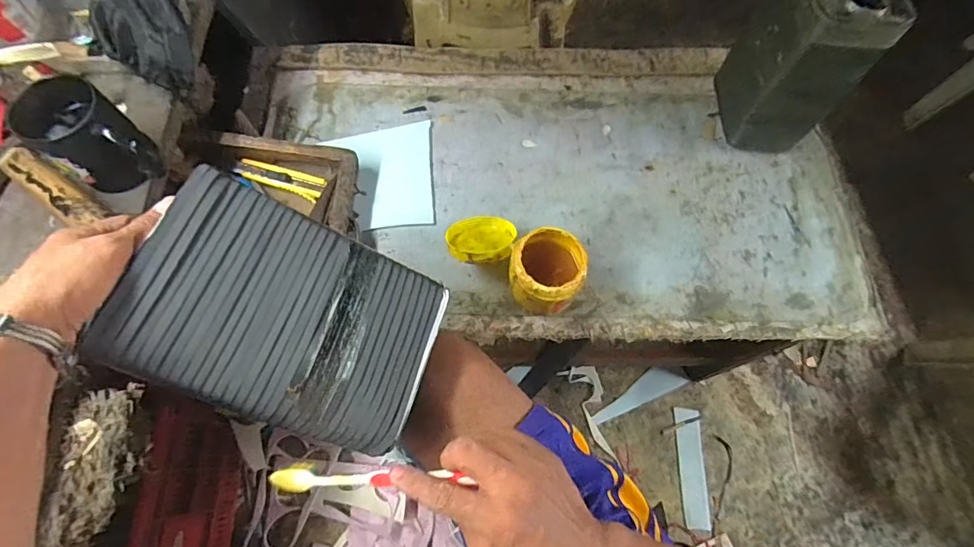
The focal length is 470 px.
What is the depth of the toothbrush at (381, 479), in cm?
35.5
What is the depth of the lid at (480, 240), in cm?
61.8
